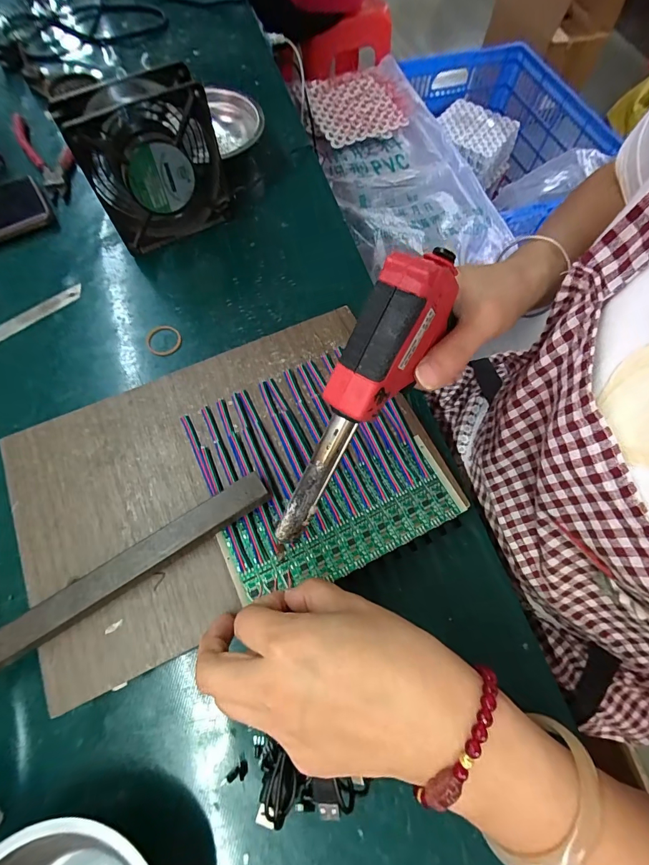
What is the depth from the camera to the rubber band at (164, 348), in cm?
36.1
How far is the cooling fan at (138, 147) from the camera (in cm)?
35.7
